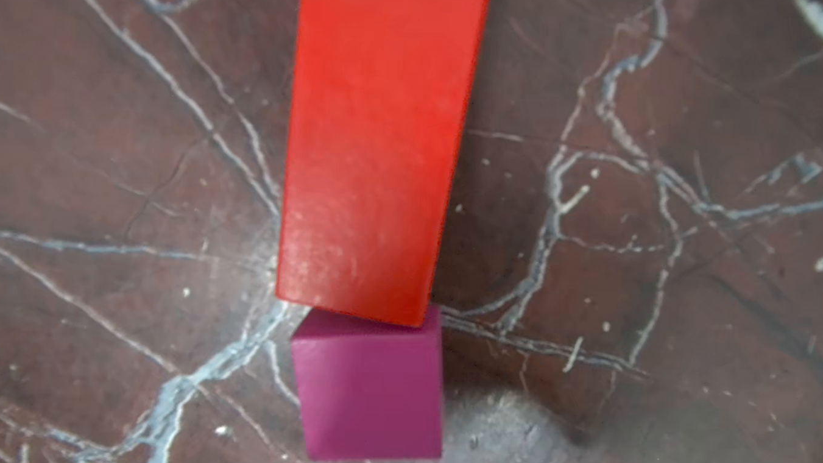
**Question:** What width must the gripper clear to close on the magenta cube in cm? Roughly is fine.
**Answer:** 3

